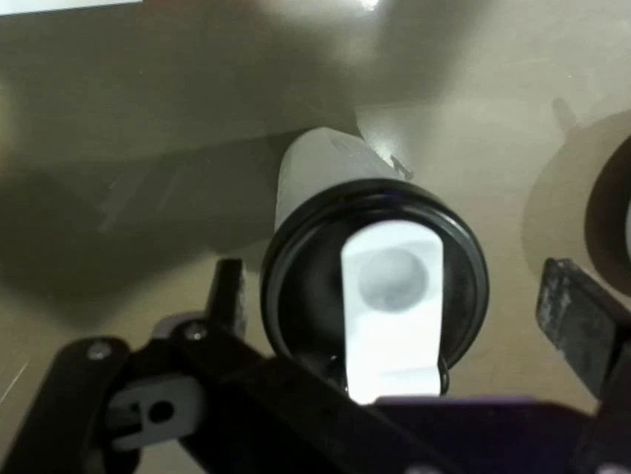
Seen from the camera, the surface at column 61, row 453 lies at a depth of 8.1 centimeters.
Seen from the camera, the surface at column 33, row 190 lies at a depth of 38.8 centimeters.
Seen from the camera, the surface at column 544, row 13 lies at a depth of 37.0 centimeters.
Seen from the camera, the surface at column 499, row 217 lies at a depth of 42.4 centimeters.
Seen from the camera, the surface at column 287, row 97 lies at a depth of 37.7 centimeters.
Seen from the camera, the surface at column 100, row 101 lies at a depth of 36.9 centimeters.
